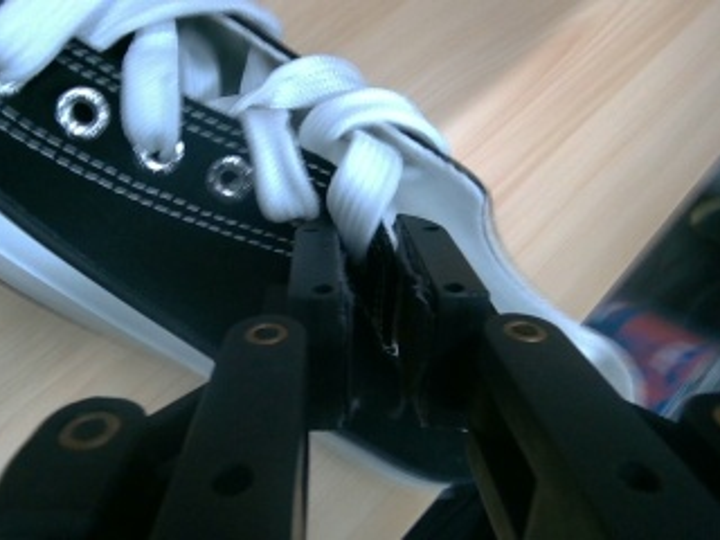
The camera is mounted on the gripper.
Relative to point [111, 165], how far back does point [586, 291] sit? Give it in cm. Return JSON.

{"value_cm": 14.9}

Relative to point [160, 129], how far back does point [28, 365] sit? Give it in cm. Return JSON.

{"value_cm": 3.4}

how far is point [111, 165] from the sneaker at pixel [138, 212] in real life
Give it in cm. Return JSON.

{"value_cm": 1.2}

what is distance of the sneaker at pixel [138, 212] to the camera
Give it in cm. Return JSON.

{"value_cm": 11.0}

